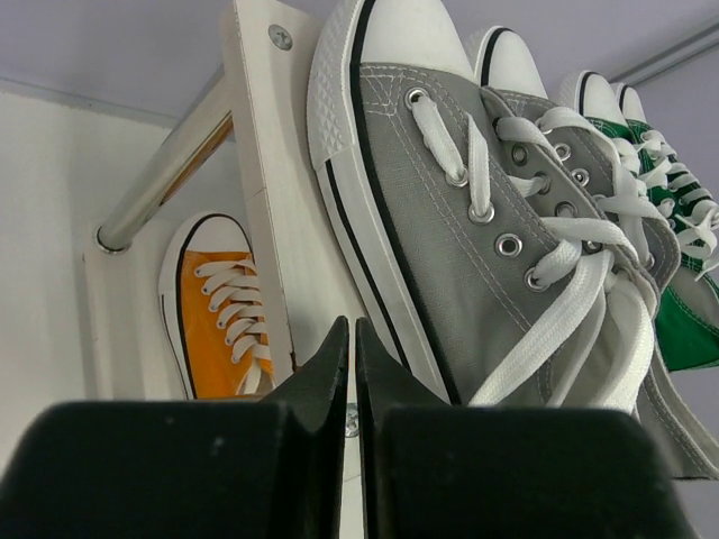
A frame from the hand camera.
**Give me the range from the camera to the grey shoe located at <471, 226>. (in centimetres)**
16.2 centimetres

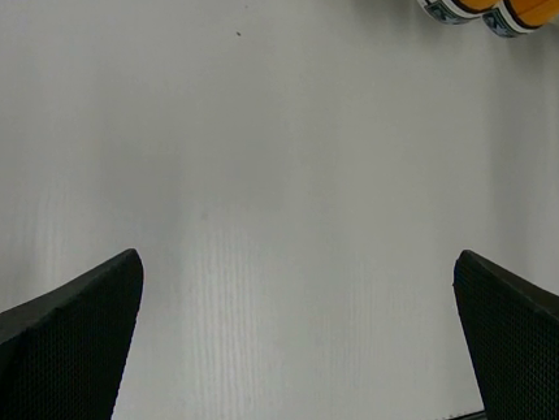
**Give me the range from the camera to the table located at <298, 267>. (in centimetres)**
36.5 centimetres

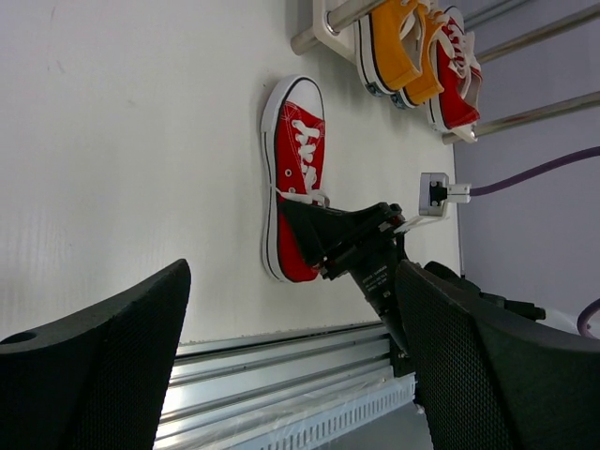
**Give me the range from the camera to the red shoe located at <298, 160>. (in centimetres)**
41.2 centimetres

